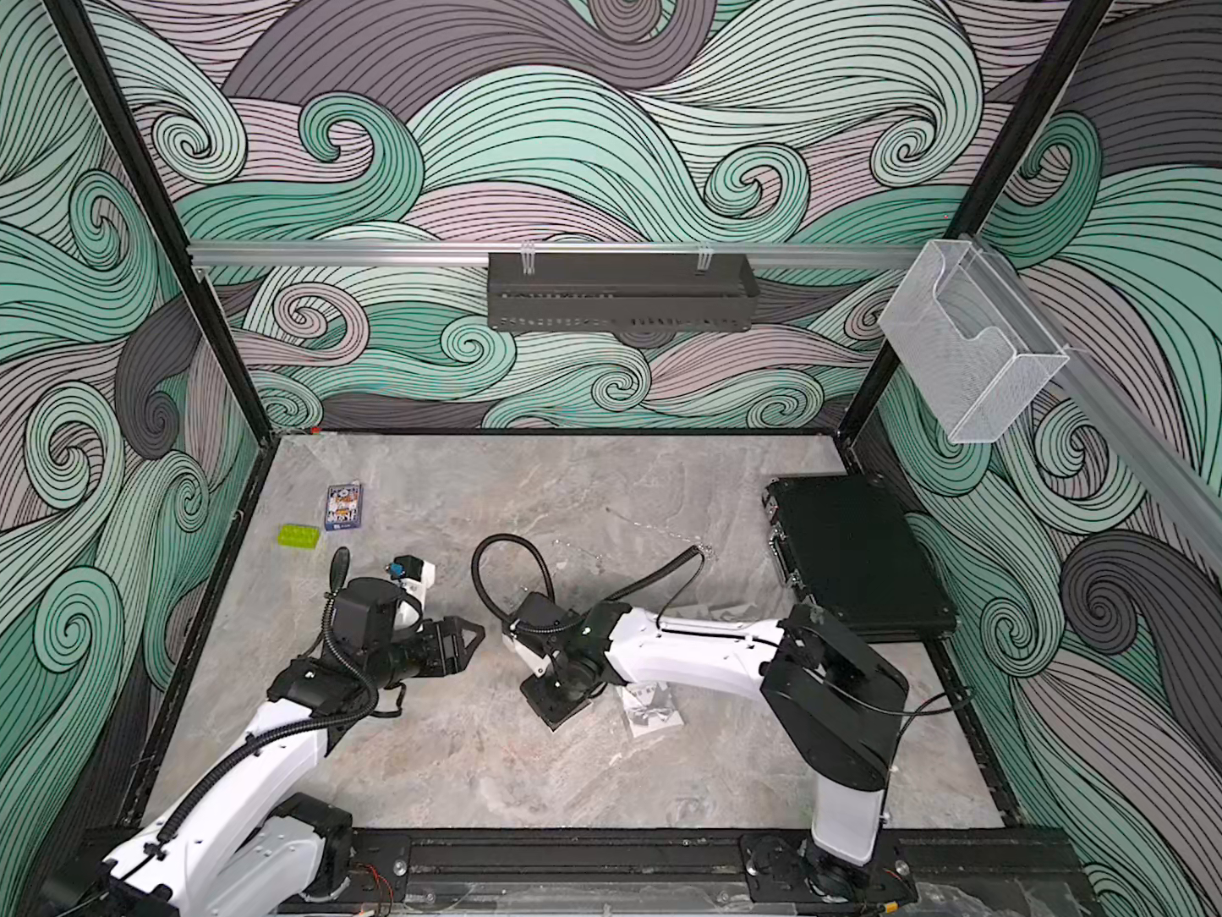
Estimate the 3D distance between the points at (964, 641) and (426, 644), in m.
0.833
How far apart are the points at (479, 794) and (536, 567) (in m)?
0.307
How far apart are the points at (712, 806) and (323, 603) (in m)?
0.645
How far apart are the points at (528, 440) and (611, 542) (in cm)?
28.5
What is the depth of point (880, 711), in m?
0.436
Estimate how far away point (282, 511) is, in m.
1.101
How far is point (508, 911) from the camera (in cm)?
72.1
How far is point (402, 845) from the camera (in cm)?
76.2
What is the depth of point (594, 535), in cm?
108.1
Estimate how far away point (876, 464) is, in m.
1.193
